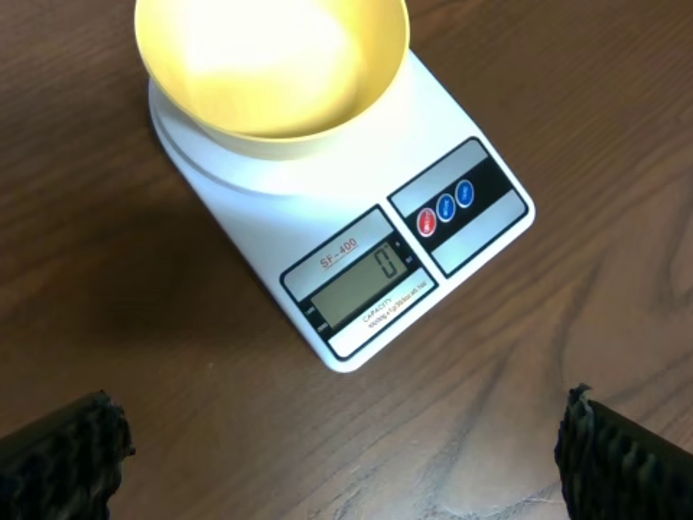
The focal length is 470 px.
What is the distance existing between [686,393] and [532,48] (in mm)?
238

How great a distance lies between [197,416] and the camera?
23.7cm

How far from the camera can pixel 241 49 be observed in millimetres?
235

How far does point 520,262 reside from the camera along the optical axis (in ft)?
0.911

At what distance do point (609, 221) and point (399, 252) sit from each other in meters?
0.144

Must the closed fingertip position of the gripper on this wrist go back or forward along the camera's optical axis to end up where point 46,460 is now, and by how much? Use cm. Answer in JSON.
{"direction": "back", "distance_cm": 2.1}

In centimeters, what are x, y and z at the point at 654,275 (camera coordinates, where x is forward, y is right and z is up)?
(28.5, 19.0, -0.9)

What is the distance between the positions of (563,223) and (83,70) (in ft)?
0.999

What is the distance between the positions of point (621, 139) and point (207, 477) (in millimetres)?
323

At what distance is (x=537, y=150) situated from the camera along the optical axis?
298 millimetres

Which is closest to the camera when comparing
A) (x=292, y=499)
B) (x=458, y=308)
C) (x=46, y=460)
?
(x=46, y=460)

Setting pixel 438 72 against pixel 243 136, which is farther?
pixel 438 72

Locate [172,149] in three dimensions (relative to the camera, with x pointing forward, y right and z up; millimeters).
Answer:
(254, -94, 60)

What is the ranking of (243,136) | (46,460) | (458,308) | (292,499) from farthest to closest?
(458,308)
(292,499)
(243,136)
(46,460)

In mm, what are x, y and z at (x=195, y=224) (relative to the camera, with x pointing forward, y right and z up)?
(262, -84, 20)

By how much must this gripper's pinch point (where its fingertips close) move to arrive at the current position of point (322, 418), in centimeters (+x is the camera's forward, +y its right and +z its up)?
(14.9, -1.2, -4.8)

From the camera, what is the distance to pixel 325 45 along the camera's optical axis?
0.240 meters

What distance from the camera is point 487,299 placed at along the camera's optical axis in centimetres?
27.0

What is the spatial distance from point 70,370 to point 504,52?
324 mm

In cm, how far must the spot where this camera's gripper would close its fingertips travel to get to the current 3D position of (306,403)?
15.6

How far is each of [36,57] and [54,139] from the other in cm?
5.6

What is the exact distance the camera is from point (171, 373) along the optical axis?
24.1cm

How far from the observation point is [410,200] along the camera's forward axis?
0.256 metres

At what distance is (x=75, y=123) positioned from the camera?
0.882 feet

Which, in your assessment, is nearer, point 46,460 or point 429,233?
point 46,460

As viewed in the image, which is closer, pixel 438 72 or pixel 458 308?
pixel 458 308

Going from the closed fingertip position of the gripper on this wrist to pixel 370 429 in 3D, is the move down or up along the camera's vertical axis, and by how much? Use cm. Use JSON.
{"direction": "down", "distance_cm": 5.5}
